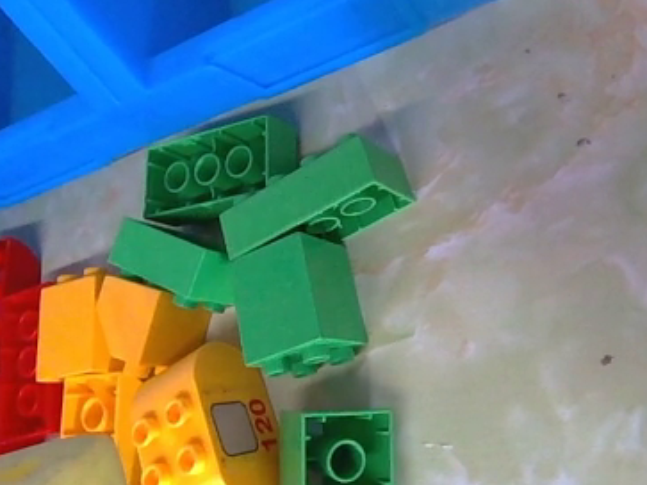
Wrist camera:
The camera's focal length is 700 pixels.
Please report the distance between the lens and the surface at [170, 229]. 12.1 inches.
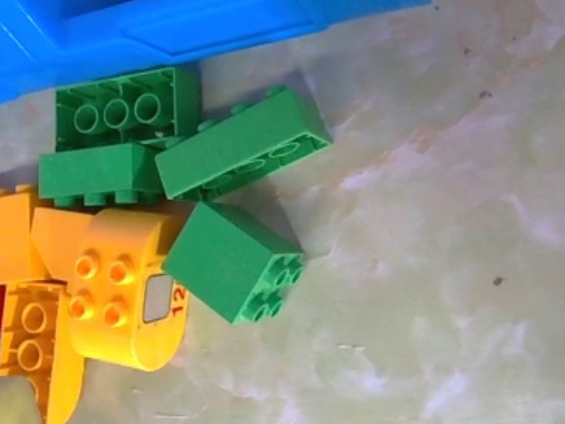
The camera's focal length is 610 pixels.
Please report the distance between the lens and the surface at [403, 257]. 9.4 inches.
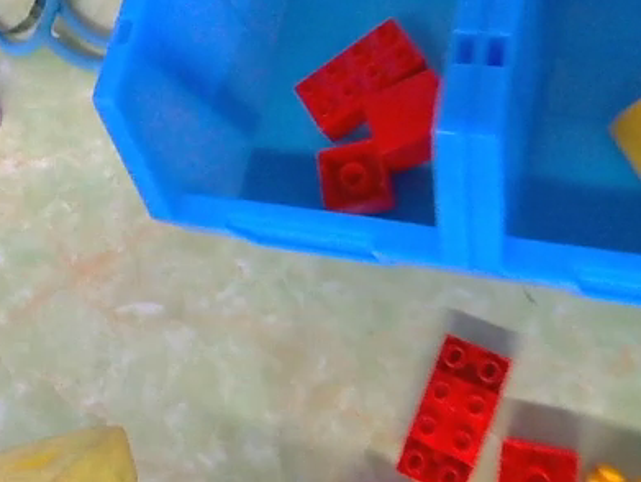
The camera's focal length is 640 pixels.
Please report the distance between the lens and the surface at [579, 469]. 10.7 inches.
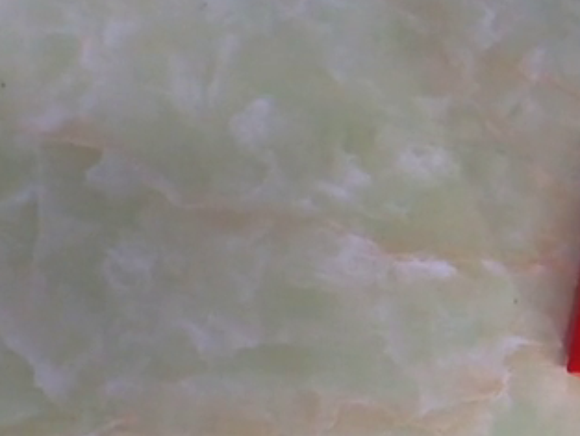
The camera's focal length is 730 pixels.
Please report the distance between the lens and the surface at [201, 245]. 7.5 inches.
